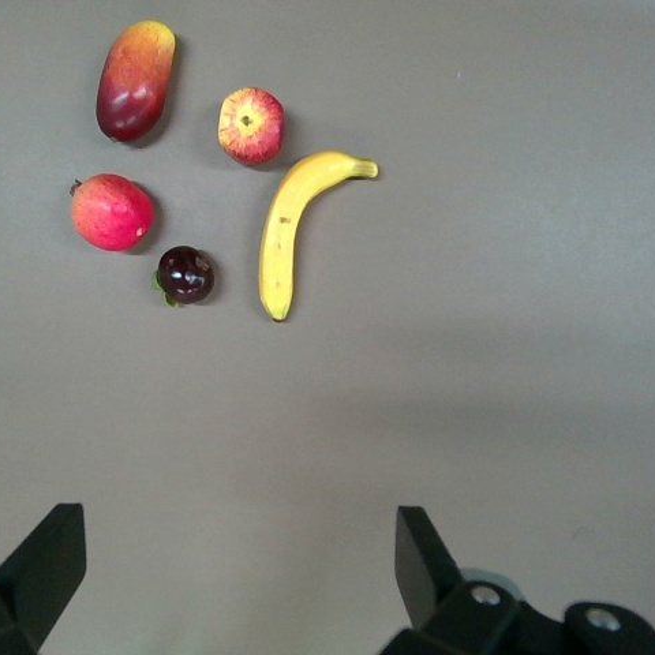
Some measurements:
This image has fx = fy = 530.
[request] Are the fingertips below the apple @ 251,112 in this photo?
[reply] yes
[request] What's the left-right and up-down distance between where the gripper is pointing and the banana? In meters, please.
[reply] right 0.056 meters, then up 0.193 meters
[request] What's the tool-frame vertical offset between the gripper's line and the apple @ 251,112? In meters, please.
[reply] up 0.242 meters
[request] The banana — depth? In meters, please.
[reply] ~0.535 meters
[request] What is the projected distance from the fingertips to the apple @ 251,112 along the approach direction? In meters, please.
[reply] ~0.360 meters
